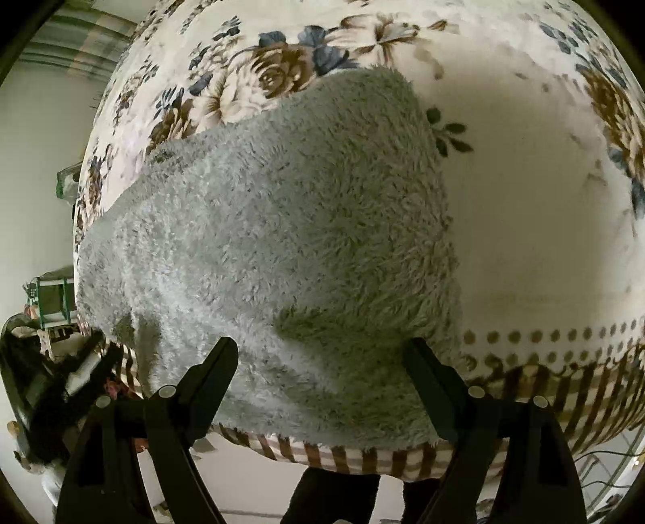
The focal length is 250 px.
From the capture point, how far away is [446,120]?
0.151 meters

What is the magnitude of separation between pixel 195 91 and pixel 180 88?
6.1cm

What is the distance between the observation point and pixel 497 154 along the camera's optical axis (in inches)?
5.41

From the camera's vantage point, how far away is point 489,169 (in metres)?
0.142

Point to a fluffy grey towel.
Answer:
(282, 242)

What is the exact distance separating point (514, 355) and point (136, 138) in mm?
615

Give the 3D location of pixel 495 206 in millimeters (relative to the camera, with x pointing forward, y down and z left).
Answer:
(143, -46, -125)

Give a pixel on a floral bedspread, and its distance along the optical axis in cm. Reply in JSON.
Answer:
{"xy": [524, 202], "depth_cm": 13.2}

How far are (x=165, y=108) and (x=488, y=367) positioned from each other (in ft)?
1.758

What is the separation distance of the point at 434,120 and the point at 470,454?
0.206m

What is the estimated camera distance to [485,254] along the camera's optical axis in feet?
0.489

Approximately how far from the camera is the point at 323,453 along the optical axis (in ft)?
0.672

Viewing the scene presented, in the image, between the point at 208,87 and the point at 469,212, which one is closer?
the point at 469,212

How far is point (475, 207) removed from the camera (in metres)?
0.149

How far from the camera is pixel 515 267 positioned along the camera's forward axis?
139mm

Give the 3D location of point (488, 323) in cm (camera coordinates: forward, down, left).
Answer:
(15.0, 3.9, -12.3)

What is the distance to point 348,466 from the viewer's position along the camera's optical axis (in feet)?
0.649

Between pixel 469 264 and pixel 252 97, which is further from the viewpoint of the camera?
pixel 252 97

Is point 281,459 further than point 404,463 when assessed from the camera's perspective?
Yes
